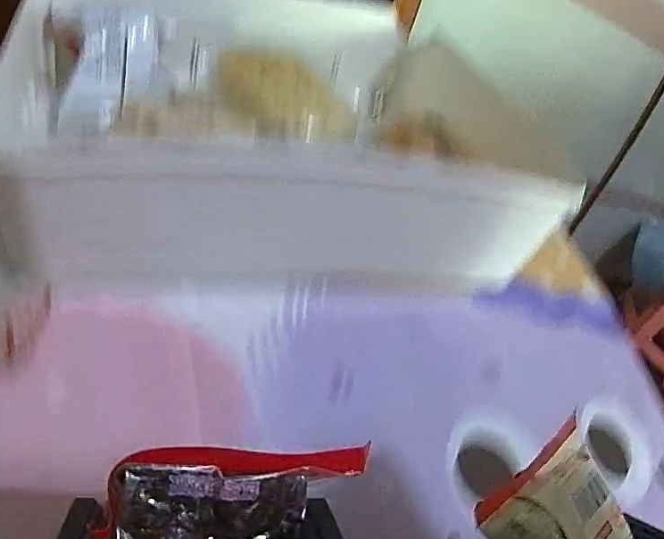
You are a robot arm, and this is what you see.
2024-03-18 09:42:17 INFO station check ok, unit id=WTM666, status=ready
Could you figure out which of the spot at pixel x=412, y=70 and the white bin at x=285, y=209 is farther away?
the spot at pixel x=412, y=70
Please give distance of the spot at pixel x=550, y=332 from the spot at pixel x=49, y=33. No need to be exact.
40 cm
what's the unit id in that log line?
WTM666
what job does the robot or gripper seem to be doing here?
moving packaged items, maybe into the container
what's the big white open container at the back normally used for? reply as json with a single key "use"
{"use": "holding or storing things"}
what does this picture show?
a blurry close-up of a pink and purple patterned surface with a white open container holding some items at the back, and two packages with red edges near the bottom.
